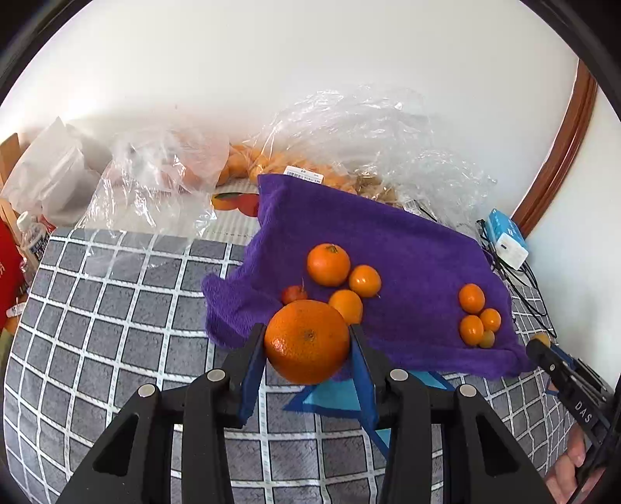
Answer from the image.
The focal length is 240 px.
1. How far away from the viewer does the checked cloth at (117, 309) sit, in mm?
165 mm
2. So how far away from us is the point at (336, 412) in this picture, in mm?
164 mm
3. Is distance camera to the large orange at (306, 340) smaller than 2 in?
no
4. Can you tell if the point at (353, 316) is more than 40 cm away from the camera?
no
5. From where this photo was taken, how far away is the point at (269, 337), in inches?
4.0 in
